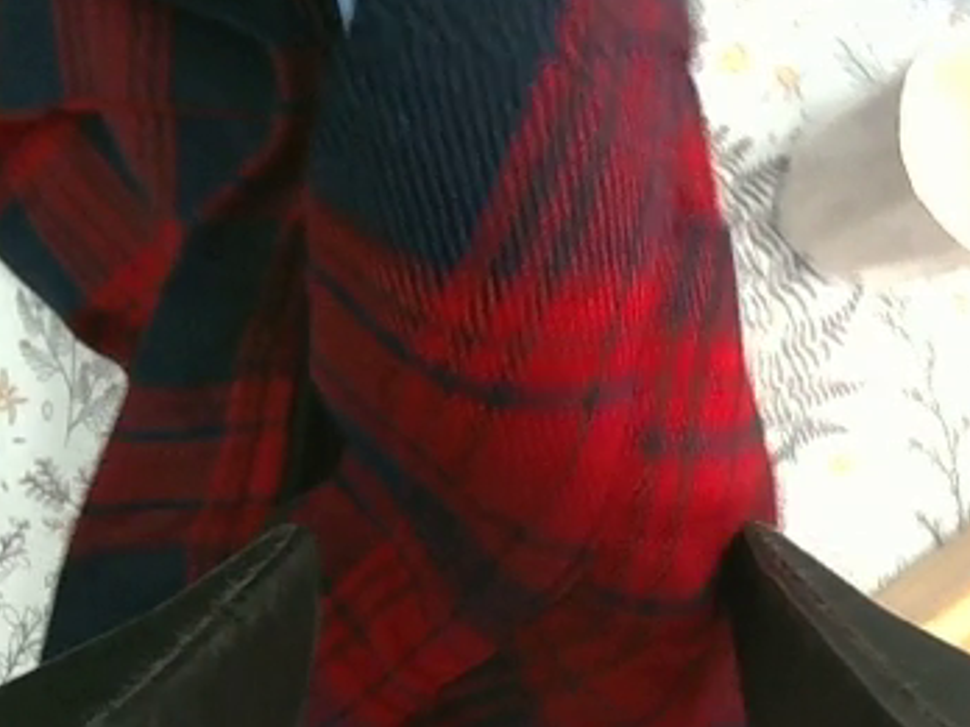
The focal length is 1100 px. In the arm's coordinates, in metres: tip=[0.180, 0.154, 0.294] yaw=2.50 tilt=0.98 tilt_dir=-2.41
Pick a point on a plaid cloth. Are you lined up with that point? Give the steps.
Plaid cloth: pixel (441, 215)
Spot straight below the gripper: (523, 551)
Offset right in the image ≈ -0.017 m
Offset up in the image ≈ 0.037 m
Image right, in the arm's axes = (cos(yaw), sin(yaw)) = (cos(2.50), sin(2.50)) = (-0.801, 0.598)
Image up, in the arm's axes = (-sin(yaw), cos(yaw)) = (-0.598, -0.801)
Move = offset right × image right + offset up × image up = -0.017 × (-0.801, 0.598) + 0.037 × (-0.598, -0.801) = (-0.009, -0.040) m
New position = tip + move = (0.180, 0.154) + (-0.009, -0.040) = (0.171, 0.114) m
Length of the move = √((-0.009)² + (-0.040)²) = 0.041 m
Lined up (within 0.02 m)? 0.041 ≥ 0.02, so no
